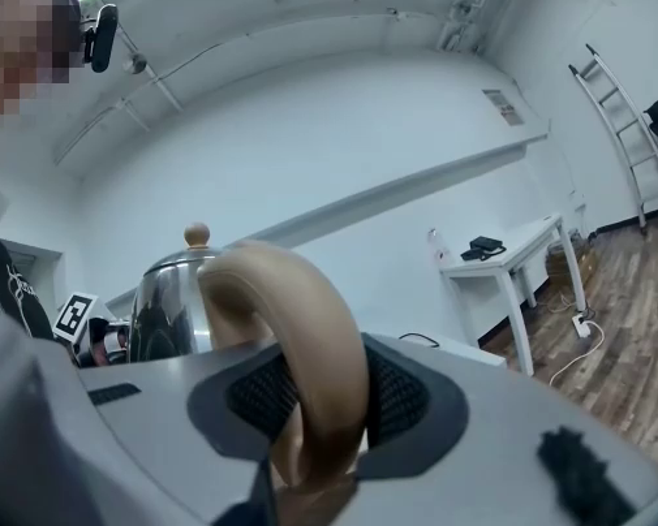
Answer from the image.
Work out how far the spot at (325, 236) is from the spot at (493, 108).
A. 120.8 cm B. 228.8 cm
B
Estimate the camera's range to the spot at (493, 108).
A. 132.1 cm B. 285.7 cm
A
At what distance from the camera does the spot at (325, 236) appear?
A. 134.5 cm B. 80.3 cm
A
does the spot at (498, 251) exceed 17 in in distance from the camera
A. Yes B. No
A
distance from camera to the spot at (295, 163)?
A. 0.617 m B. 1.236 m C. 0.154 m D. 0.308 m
B
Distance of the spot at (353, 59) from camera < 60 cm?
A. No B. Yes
A
